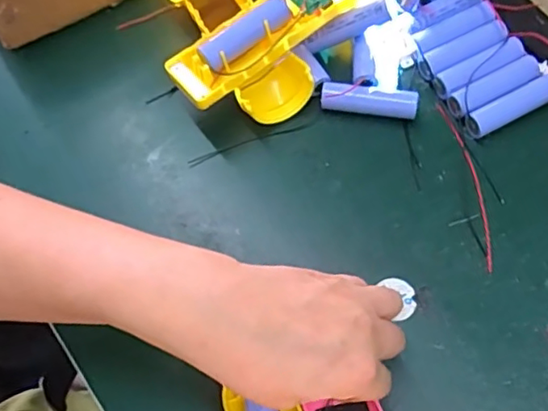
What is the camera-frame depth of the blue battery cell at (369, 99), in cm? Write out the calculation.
Opposite edges: (320, 95), (418, 107)
Physical size parallel to the image plane ≈ 6.8 cm
Apparent size = sqrt((418 - 320)^2 + (107 - 95)^2) = 99 px
Focal length ≈ 570 px
Distance from the camera = focal length * physical size / apparent size = 570 * 6.8 / 99 = 39.2 cm
